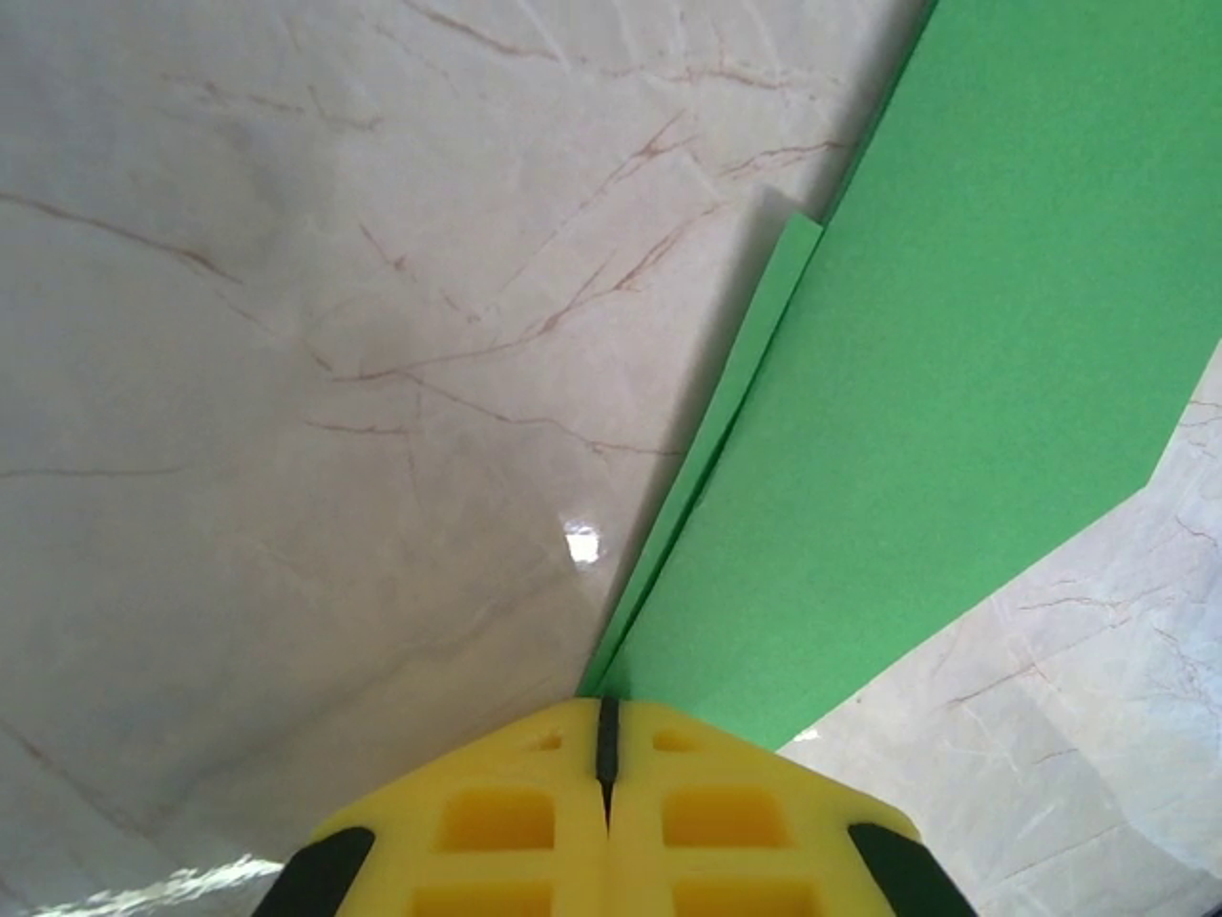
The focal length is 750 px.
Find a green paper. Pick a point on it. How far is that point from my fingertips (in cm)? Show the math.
Where the fingertips would meet: at (606, 744), depth: about 9.3 cm
Green paper: at (799, 237), depth: about 8.0 cm
Forward = object depth - fingertip depth = 8.0 - 9.3 = -1.3 cm
Right of the fingertips: about 2.1 cm
Down from the fingertips: about -5.9 cm
Straight-line distance = sqrt(forward^2 + right^2 + down^2) = sqrt((-1.3)^2 + 2.1^2 + (-5.9)^2) = 6.4 cm
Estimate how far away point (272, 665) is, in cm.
6.9
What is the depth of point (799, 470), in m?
0.093
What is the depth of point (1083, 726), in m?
0.175
